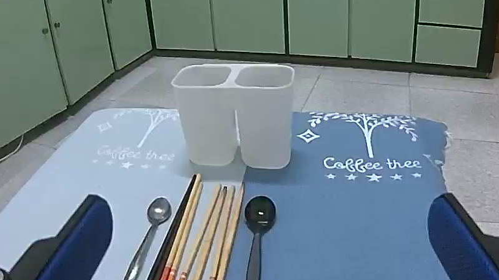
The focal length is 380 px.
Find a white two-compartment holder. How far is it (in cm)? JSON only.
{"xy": [229, 105], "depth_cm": 47.3}
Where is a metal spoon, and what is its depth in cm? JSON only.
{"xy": [160, 209], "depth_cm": 42.9}
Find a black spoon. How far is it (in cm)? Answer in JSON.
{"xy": [261, 212], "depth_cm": 41.1}
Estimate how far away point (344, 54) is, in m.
2.161
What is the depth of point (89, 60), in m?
1.898
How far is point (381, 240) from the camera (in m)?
0.375
